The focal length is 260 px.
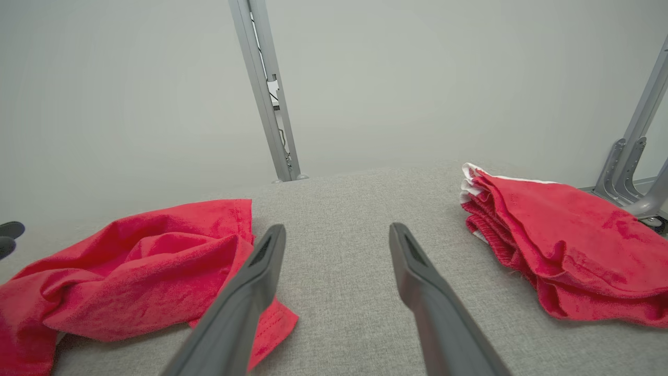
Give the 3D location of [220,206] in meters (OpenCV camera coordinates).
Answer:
(-0.125, -0.003, 0.286)

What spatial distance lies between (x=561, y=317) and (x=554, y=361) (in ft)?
0.10

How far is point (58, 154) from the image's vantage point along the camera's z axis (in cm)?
65.2

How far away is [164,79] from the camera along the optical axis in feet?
1.92

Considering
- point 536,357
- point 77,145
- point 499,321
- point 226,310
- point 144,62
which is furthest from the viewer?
point 77,145

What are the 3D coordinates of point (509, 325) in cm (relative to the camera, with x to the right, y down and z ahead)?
(12.4, 8.2, 17.8)

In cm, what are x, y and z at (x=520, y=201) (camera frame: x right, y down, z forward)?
(16.3, -0.7, 22.2)

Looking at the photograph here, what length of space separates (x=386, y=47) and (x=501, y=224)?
1.720 feet

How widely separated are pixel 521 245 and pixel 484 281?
42mm

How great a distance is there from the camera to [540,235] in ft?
0.63

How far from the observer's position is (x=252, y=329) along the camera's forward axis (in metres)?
0.07

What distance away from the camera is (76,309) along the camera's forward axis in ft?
0.54

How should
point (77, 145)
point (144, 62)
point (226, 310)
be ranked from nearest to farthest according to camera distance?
point (226, 310) < point (144, 62) < point (77, 145)

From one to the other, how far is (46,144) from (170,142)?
12.92 inches

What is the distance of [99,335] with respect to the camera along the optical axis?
0.18 metres

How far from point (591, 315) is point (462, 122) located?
2.058 feet

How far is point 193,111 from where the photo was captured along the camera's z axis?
0.63 m

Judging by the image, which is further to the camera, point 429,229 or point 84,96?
point 84,96

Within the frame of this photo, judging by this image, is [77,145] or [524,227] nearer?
[524,227]

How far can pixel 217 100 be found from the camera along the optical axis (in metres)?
0.62

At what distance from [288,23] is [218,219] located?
1.627ft

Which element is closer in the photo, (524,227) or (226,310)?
(226,310)

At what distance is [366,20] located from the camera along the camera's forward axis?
21.77 inches
